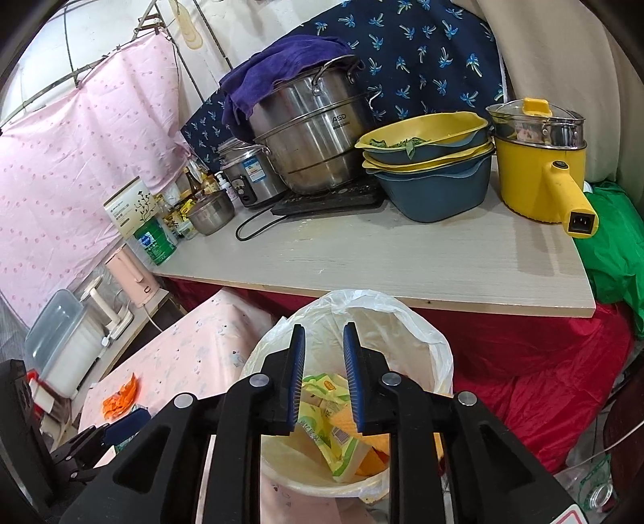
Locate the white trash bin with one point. [401, 319]
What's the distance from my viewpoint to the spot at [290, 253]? The depth is 47.6 cm.
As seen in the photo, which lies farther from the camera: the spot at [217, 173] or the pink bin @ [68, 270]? There isn't a pink bin in this view.
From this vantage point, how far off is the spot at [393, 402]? Maybe 7.0 cm.
